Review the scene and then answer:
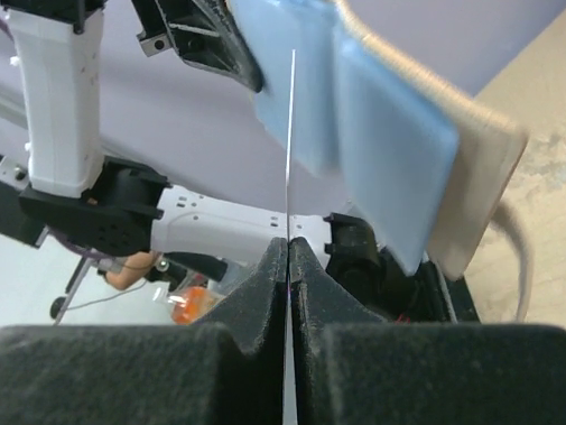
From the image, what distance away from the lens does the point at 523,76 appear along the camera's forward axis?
1.895 feet

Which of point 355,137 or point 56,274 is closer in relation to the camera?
point 355,137

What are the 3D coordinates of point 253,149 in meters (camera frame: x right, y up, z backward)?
(-0.051, 0.111, -0.774)

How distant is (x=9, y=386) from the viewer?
33mm

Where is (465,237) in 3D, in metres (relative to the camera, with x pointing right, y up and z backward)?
(0.065, -0.009, -0.156)

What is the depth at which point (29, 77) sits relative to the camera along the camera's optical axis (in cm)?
35.5

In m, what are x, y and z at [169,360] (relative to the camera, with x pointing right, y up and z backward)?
(-0.009, -0.011, -0.034)

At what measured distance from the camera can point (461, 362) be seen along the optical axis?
33 mm

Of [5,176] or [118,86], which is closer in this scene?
[118,86]

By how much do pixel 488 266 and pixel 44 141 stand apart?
47.7 centimetres

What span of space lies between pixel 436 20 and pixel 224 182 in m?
0.451

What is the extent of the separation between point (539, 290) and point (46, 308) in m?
2.774

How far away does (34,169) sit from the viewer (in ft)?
1.376

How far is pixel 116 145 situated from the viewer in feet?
2.590

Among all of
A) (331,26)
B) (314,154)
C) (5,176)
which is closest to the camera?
(331,26)

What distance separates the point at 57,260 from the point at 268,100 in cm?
291.9

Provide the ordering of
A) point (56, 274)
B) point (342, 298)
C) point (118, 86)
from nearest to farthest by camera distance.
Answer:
1. point (342, 298)
2. point (118, 86)
3. point (56, 274)

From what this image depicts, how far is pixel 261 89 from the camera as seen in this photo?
0.734 feet

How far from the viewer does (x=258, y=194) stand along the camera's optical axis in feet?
2.769

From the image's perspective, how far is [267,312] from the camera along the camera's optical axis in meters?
0.084

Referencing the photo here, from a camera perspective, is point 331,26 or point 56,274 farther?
point 56,274

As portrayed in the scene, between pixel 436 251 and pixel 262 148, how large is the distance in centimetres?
61.4

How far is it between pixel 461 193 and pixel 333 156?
7.5 centimetres
